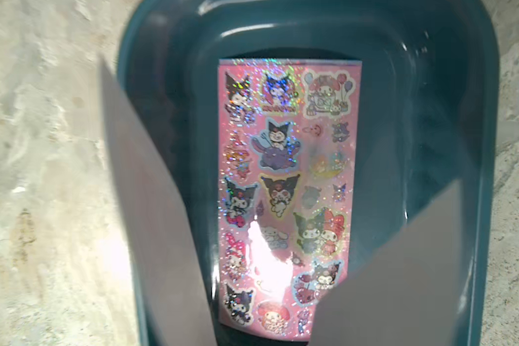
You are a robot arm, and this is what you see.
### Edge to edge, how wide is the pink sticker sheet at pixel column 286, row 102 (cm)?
8.7 cm

